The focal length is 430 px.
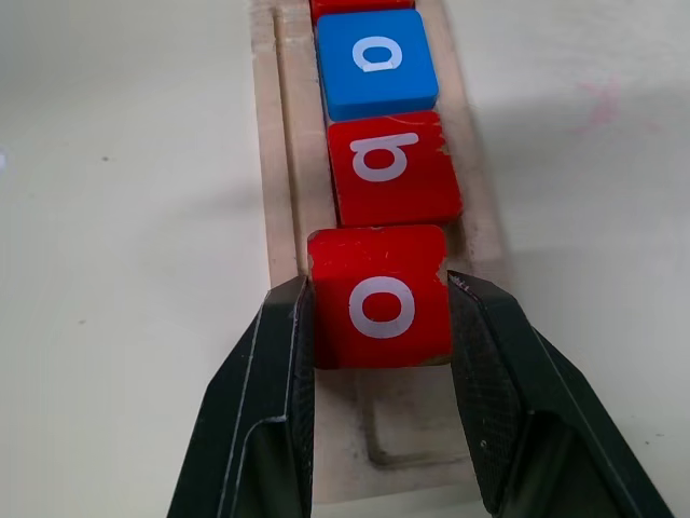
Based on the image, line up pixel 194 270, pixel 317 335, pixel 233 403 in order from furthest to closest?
1. pixel 194 270
2. pixel 317 335
3. pixel 233 403

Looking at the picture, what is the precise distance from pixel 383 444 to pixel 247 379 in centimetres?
5.4

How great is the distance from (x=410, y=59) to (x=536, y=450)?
0.379ft

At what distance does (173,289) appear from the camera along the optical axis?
0.445 feet

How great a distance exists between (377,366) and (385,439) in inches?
0.93

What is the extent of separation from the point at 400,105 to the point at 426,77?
0.013 m

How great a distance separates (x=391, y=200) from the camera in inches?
4.52

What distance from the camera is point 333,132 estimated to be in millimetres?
126

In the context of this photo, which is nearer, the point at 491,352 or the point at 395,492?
the point at 491,352

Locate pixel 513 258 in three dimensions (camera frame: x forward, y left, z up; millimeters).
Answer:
(133, -54, 0)

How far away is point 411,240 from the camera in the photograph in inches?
3.93

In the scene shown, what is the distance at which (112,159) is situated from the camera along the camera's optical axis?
150 mm

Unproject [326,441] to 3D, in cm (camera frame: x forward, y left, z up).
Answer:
(10.5, 0.3, -4.6)

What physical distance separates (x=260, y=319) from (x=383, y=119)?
0.078 metres

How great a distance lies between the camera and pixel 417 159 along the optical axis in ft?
0.395

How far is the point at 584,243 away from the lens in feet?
0.453

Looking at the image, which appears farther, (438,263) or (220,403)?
(438,263)

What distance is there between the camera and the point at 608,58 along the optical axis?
164 mm

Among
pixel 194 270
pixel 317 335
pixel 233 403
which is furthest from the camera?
pixel 194 270

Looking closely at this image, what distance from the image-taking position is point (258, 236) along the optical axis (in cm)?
13.9

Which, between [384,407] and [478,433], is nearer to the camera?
[478,433]

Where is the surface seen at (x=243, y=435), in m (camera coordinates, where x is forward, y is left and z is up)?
(0.059, 0.014, -0.025)

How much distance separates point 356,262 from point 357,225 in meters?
0.017
